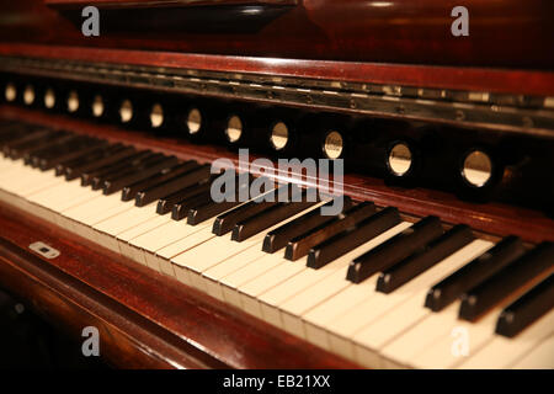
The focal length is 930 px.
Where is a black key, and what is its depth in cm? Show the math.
Pixel: (474, 273)
Edge pixels: (425, 305), (521, 241)
Apparent size = √((521 - 425)² + (305 - 241)²) = 115 px
Real size ≈ 6.8 cm
Depth = focal length · real size / apparent size = 930 · 6.8 / 115 = 55.0 cm
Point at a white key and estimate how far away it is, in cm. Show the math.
Pixel: (378, 309)
Edge pixels: (330, 344), (479, 244)
Apparent size = √((479 - 330)² + (344 - 244)²) = 179 px
Real size ≈ 10.4 cm
Depth = focal length · real size / apparent size = 930 · 10.4 / 179 = 54.0 cm
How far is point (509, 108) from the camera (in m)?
0.55
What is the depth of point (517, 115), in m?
0.55
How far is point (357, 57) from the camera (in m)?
0.64
